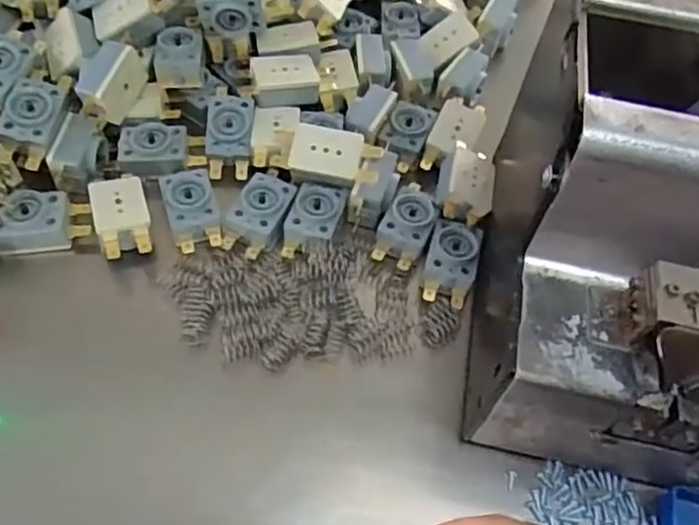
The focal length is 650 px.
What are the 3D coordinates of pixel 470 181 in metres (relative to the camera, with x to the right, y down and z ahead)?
(0.066, -0.044, 0.354)

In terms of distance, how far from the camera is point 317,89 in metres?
0.389

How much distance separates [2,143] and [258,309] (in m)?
0.167

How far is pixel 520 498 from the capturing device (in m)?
0.288

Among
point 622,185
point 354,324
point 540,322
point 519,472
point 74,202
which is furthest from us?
point 74,202

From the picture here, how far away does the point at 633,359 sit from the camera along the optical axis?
24.2 cm

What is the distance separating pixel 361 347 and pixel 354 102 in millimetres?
158

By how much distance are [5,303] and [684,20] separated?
0.339 meters

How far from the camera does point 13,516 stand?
0.266 meters

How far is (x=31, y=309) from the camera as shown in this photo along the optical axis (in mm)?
333

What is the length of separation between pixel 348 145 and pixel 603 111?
6.17 inches

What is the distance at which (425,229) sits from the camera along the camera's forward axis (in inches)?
13.71

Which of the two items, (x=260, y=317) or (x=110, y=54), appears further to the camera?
(x=110, y=54)

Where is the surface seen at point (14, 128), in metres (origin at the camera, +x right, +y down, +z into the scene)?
(-0.176, -0.070, 0.341)

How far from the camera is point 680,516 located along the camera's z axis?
276mm

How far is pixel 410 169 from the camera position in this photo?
0.384 meters

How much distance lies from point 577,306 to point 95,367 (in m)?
0.223

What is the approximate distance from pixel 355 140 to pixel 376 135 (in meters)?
0.032

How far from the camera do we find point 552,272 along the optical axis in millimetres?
261

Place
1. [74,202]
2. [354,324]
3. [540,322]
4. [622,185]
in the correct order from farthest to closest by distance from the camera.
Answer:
[74,202] → [354,324] → [540,322] → [622,185]

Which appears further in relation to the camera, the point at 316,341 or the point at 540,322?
the point at 316,341

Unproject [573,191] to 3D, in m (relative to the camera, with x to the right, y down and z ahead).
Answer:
(0.080, -0.025, 0.231)

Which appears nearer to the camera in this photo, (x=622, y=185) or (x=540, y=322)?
(x=622, y=185)
